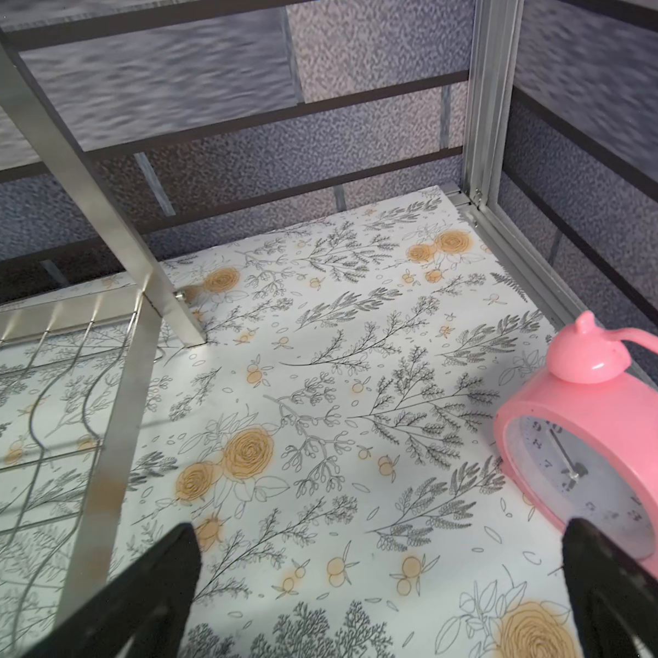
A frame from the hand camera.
How far must the arm move sideways so the gripper is aligned with the pink alarm clock at pixel (632, 455)?
[1] 108 millimeters to the left
[2] 108 millimeters to the right
-> [2] 108 millimeters to the right
How much more forward travel do the fingers need to be level with the pink alarm clock at pixel (632, 455)?
[1] 58 millimeters
[2] 83 millimeters
[3] 40 millimeters
-> [1] 58 millimeters
